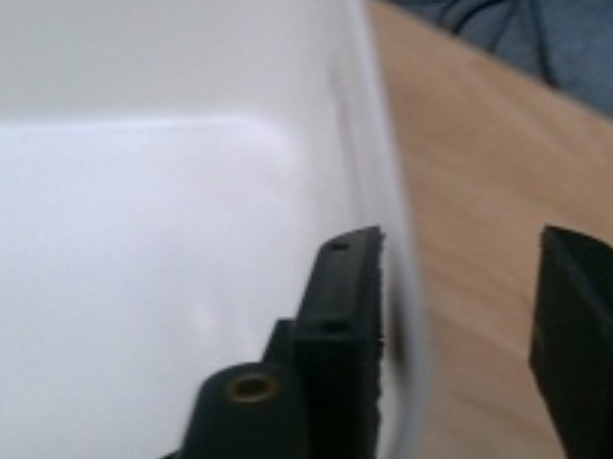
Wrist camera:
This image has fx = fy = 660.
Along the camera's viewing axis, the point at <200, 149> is 25.1cm out.
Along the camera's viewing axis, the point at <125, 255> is 22.1cm out.
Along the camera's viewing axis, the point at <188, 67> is 25.0cm out.
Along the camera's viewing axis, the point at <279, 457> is 6.1cm out.
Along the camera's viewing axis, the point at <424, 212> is 23.1cm out.
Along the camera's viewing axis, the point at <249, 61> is 24.7cm out.
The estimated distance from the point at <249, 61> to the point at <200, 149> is 3.7cm.
